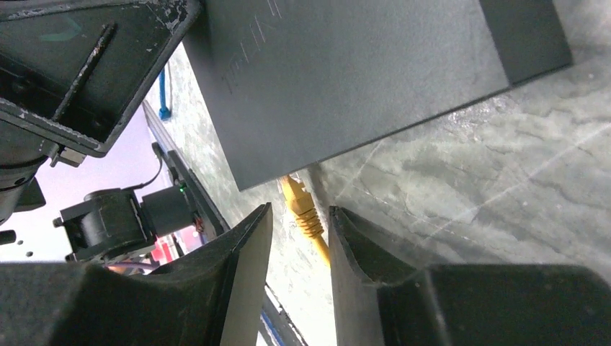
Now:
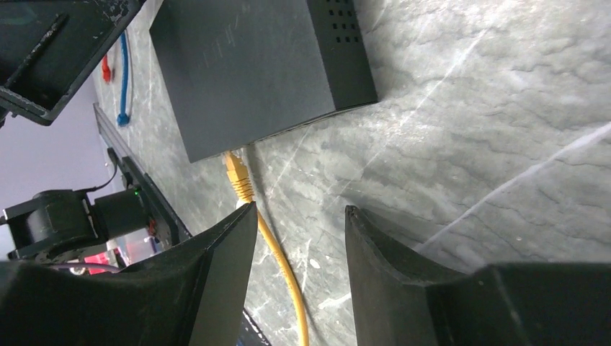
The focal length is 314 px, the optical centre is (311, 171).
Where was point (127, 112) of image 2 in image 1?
[167, 105]
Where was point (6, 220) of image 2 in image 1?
[62, 222]
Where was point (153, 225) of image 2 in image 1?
[199, 222]
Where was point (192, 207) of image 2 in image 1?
[236, 210]
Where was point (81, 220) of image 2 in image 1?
[131, 223]
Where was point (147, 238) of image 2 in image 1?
[196, 234]
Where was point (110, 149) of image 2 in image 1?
[155, 144]
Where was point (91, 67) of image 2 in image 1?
moved
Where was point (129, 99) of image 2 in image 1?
[168, 93]
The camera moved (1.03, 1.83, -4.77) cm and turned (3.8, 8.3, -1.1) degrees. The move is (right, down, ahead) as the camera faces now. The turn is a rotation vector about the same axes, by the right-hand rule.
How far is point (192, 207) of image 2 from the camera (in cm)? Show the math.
Match in image 1: (236, 210)
Lens distortion: small
With the camera's turn undone = (236, 210) rotated by (-3.8, -8.3, 1.1) degrees = (184, 232)
Parallax in y = 232 − 207 = 25 px
Pixels from centre = 232 − 171 = 61 px
Depth = (focal length × move down − pixels from centre × move ahead) ÷ parallax = (314 × 1.83 − 61 × (-4.77)) ÷ 25 = (574.62 − (-290.97)) ÷ 25 = 865.59 ÷ 25 = 34.6 cm
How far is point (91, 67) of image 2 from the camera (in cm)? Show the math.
Match in image 1: it moved, so can't triangulate
Estimated depth ≈ 18.1 cm
